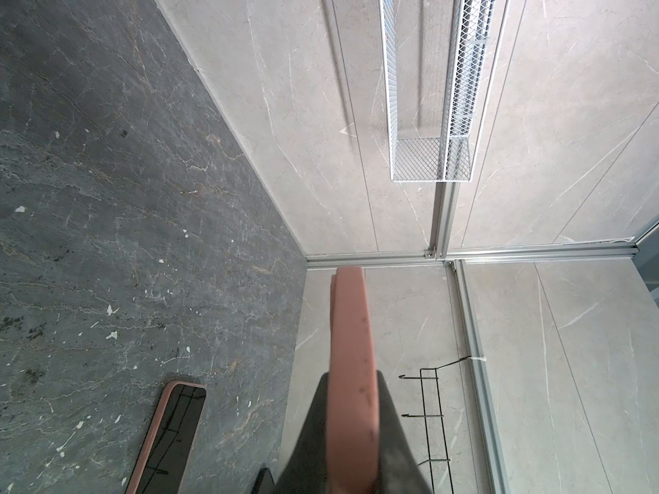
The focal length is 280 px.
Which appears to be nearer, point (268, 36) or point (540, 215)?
point (268, 36)

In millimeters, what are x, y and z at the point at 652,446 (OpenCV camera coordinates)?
(674, 390, 537)

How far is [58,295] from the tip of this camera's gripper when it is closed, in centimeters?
29.4

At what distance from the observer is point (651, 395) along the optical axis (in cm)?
57.2

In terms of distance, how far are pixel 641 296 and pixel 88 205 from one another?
3.711 feet

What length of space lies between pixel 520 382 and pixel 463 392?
139 mm

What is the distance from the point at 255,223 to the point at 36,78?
364 mm

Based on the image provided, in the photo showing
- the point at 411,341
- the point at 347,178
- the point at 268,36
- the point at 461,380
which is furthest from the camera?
the point at 411,341

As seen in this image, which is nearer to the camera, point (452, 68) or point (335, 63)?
point (452, 68)

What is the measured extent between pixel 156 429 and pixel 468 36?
0.598m

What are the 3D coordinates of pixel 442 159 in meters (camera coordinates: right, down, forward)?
(0.192, -0.139, 0.446)

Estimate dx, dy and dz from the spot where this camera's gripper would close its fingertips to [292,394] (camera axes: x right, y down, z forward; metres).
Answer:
(-0.104, 0.325, 0.683)

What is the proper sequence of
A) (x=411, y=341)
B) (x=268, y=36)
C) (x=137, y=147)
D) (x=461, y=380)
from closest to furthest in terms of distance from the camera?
(x=137, y=147) < (x=268, y=36) < (x=461, y=380) < (x=411, y=341)

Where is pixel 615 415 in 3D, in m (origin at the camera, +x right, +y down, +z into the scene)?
(0.635, 0.349, 0.575)

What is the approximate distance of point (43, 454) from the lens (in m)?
0.255

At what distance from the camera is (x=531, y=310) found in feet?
2.352

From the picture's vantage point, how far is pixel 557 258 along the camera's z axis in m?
0.757

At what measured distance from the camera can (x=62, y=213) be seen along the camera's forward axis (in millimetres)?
267

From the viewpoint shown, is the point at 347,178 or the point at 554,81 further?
the point at 347,178

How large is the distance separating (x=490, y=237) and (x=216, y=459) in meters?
0.778

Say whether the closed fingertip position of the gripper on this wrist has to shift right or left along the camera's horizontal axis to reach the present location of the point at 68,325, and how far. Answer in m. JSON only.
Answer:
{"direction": "left", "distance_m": 0.238}

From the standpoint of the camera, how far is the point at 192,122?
16.67 inches

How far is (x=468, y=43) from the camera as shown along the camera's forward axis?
0.351m

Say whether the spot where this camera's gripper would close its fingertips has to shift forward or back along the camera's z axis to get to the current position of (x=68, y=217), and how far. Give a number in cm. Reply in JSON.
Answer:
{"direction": "forward", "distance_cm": 17.5}

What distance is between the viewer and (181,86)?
0.403 meters

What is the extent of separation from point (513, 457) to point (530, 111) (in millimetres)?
667

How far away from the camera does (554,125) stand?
1.510ft
